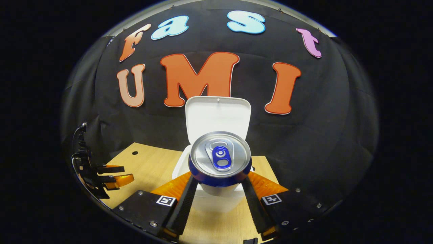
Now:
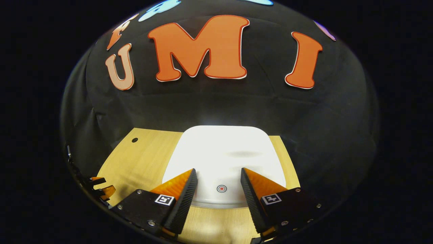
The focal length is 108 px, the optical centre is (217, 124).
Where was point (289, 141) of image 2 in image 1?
[273, 160]
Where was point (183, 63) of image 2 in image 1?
[187, 93]
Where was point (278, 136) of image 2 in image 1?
[264, 156]
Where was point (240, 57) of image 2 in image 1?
[230, 92]
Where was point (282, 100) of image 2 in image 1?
[264, 125]
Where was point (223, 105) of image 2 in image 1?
hidden
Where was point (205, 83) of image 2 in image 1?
hidden
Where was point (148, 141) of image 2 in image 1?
[148, 155]
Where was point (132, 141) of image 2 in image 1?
[132, 153]
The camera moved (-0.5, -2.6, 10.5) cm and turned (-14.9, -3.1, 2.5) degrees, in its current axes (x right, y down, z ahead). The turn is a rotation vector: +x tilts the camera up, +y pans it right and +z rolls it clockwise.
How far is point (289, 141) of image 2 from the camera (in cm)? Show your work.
Same point in image 1: (273, 160)
Lens distortion: too large to triangulate
Estimated depth ≈ 58.1 cm
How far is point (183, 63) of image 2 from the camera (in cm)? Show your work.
Same point in image 1: (187, 93)
Lens distortion: too large to triangulate
Estimated depth ≈ 29.6 cm
